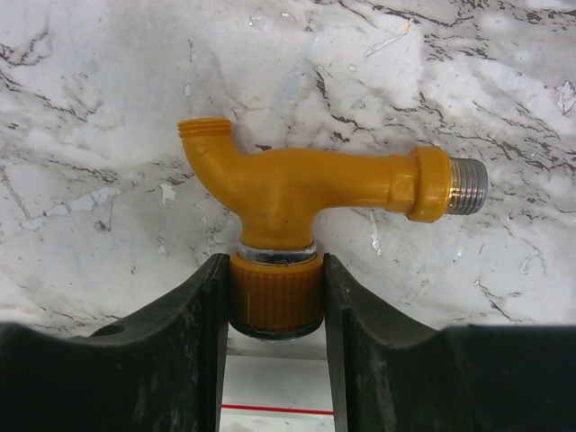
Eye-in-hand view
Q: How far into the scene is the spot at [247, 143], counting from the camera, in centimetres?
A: 14.3
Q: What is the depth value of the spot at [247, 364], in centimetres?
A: 16.2
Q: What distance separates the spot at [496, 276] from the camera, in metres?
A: 0.152
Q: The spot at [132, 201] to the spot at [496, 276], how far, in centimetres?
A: 16.2
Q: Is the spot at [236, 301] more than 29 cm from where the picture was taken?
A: no
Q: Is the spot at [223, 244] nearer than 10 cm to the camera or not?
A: no
